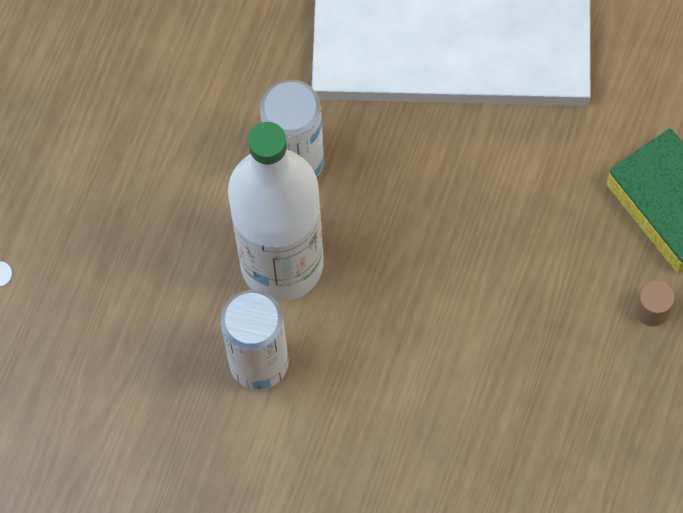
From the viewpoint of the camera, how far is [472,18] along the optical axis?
224.7 cm

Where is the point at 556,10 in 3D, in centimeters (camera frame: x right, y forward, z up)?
(20.1, 224.8, 23.0)

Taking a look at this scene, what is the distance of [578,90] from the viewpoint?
222.1 centimetres

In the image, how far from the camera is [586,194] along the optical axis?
2211 mm

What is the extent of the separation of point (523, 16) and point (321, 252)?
0.997 feet

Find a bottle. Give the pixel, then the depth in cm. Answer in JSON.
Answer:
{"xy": [276, 216], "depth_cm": 199.3}

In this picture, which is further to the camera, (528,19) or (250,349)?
(528,19)

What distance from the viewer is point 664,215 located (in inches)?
85.22

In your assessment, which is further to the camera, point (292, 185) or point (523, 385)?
point (523, 385)

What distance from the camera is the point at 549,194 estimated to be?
2212 mm

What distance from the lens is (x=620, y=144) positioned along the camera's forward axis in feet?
7.31

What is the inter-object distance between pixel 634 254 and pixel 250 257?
36.0cm

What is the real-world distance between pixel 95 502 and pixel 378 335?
0.29 m

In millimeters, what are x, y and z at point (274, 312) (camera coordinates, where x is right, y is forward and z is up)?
(-56, 2039, -47)

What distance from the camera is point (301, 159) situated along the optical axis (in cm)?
201.6

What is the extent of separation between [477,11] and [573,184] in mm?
188

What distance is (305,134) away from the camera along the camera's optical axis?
2101mm
